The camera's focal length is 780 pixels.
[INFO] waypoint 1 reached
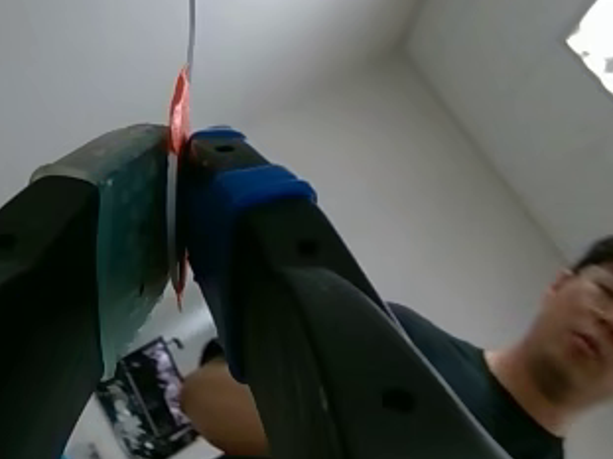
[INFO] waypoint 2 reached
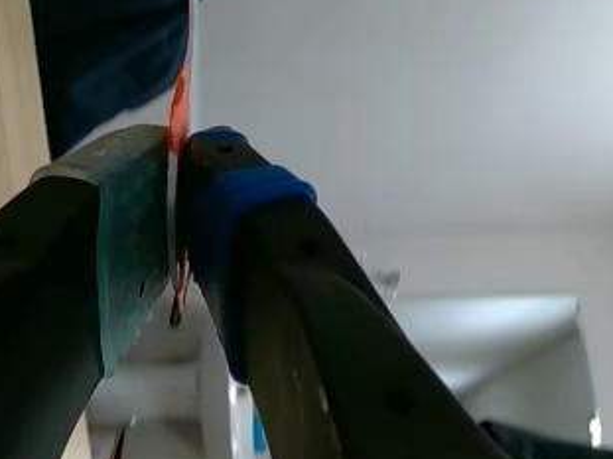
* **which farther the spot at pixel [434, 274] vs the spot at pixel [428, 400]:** spot at pixel [434, 274]
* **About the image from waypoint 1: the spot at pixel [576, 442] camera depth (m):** 2.33
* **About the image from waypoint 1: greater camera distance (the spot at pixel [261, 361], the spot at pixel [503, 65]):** spot at pixel [503, 65]
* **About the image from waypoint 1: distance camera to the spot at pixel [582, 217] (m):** 2.33
